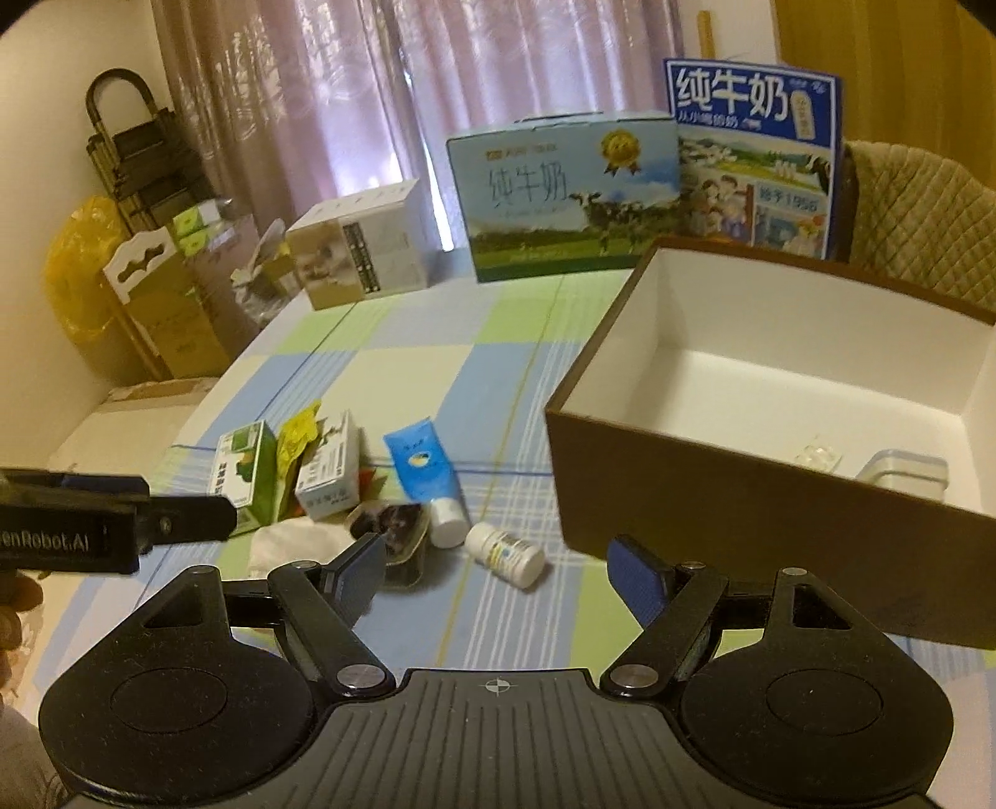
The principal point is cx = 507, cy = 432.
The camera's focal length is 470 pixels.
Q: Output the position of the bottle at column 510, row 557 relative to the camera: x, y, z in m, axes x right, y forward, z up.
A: (0.007, 0.276, -0.076)
